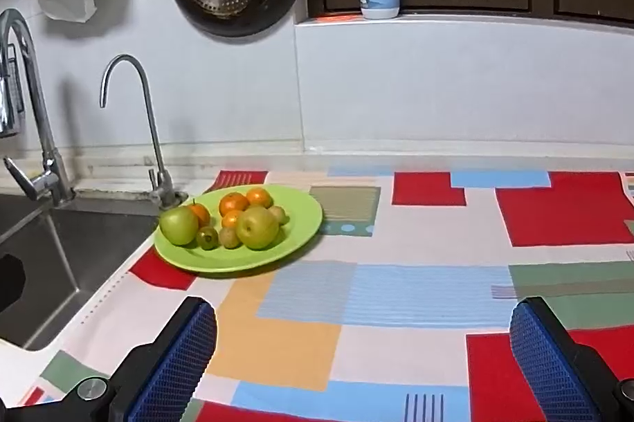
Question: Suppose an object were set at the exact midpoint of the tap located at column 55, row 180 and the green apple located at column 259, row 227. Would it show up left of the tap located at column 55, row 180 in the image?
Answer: no

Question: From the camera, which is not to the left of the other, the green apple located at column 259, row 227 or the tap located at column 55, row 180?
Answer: the green apple

